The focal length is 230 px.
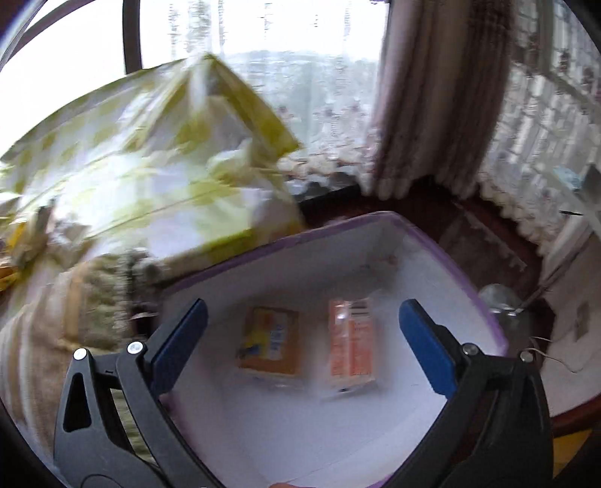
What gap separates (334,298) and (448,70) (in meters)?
1.157

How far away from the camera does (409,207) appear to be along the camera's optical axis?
1318mm

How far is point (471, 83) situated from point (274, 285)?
1.412 metres

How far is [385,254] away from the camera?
340 millimetres

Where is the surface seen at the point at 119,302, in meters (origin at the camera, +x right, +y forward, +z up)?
(-0.132, 0.121, -0.049)

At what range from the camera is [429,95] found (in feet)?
2.453

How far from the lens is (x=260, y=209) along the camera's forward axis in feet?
0.763

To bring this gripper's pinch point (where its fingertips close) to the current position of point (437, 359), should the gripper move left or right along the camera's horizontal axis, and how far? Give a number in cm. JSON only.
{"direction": "right", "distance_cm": 4.9}

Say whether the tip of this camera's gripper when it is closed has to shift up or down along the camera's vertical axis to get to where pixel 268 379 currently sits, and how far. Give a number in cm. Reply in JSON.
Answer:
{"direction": "down", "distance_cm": 12.4}

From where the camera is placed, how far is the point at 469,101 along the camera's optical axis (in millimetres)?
876

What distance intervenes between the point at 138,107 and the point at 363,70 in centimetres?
90.3

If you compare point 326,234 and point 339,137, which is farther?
point 339,137

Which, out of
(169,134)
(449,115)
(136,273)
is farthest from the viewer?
(449,115)

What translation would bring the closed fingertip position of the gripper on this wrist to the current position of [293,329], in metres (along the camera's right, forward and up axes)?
(-0.012, 0.124, -0.074)

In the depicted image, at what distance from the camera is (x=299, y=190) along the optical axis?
1.139 metres

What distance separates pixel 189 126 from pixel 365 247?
0.319 meters

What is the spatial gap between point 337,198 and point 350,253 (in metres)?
0.915

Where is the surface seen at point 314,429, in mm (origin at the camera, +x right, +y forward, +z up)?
(12, 185, -214)

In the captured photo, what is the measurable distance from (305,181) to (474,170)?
1.046m

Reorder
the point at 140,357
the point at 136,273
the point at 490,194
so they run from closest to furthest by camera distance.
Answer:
the point at 140,357 < the point at 136,273 < the point at 490,194

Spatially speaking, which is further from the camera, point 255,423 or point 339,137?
point 339,137

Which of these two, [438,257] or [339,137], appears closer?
[438,257]

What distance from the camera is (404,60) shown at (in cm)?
63.5

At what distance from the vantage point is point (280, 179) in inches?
11.14

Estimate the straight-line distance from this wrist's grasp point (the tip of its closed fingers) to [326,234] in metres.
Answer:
0.142

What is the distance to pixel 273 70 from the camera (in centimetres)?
67.7

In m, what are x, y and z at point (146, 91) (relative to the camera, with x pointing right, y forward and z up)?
(-0.386, 0.388, 0.353)
